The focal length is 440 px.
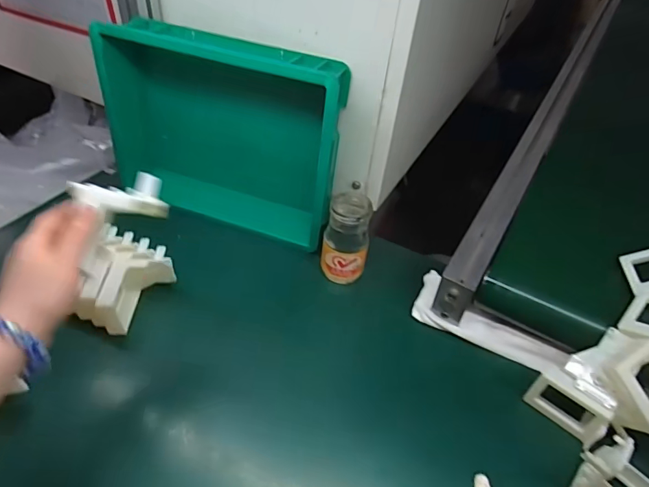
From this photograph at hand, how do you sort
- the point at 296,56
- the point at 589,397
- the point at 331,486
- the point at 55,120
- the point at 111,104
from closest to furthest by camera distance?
the point at 589,397 → the point at 331,486 → the point at 296,56 → the point at 111,104 → the point at 55,120

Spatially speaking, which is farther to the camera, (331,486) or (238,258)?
(238,258)

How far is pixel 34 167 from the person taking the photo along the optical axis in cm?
84.0

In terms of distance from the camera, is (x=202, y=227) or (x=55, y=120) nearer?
(x=202, y=227)

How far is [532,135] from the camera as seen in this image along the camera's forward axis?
2.321ft

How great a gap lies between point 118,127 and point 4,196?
1.119 feet

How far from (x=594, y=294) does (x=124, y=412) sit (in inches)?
21.82

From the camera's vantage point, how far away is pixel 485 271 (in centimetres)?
53.7

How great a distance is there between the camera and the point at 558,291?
0.563 m

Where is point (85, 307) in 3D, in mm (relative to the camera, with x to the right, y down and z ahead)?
(-269, 72, 498)

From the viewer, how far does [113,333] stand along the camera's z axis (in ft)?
1.727

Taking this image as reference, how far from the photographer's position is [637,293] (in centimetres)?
48.6

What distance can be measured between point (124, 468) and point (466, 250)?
1.492ft

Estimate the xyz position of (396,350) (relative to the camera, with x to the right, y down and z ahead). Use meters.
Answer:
(0.093, 0.138, 0.576)

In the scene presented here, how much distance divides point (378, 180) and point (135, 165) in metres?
0.372

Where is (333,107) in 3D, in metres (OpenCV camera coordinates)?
(0.010, -0.159, 0.520)

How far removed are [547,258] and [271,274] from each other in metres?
0.377

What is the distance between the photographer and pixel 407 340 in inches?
22.69

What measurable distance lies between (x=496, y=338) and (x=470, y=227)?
0.142 m

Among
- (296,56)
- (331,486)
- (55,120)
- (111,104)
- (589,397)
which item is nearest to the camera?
(589,397)

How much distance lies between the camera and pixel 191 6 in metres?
0.620

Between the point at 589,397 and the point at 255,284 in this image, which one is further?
the point at 255,284

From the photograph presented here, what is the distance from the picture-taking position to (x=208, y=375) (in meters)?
0.544
